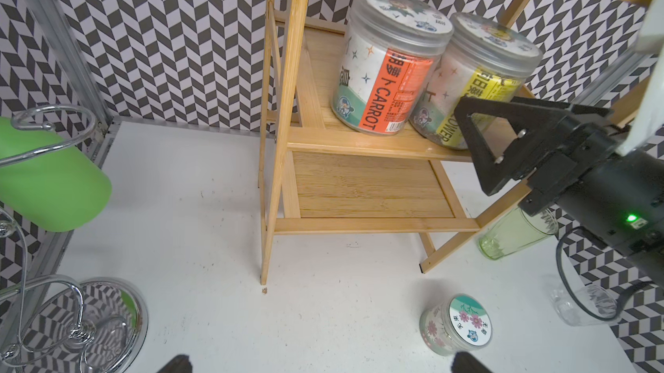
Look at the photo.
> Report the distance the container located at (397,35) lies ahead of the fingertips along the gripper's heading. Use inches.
6.4 in
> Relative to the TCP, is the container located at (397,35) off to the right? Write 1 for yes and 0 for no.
1
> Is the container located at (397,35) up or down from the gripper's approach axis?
up
